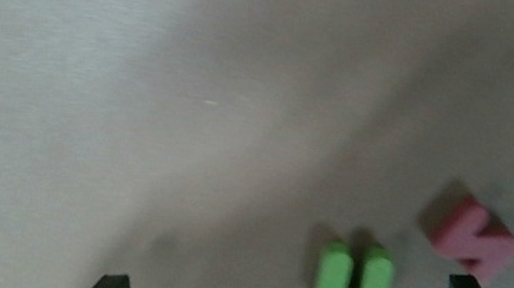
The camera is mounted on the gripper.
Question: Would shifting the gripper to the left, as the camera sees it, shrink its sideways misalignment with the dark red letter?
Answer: no

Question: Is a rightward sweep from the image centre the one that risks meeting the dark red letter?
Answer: yes

